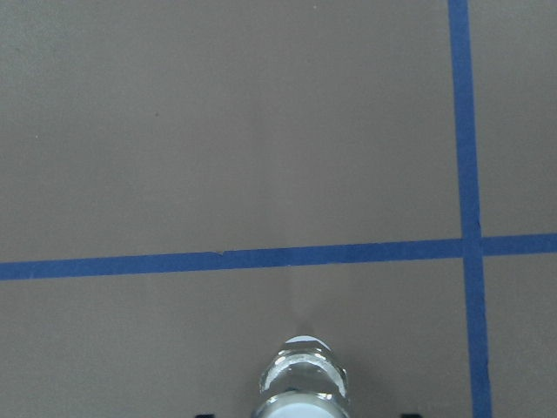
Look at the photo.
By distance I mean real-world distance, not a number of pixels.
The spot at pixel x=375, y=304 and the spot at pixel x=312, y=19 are 6.1 inches apart.
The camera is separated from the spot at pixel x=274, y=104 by 8.6 inches.
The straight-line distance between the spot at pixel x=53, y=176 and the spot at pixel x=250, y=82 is 4.8 inches.
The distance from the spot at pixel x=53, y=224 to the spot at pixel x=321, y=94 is 6.6 inches.
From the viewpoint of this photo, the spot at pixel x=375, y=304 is 8.5 inches away.
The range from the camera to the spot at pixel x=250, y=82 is 8.6 inches.
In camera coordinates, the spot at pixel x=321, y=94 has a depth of 8.5 inches.
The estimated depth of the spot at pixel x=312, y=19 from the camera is 8.5 inches.
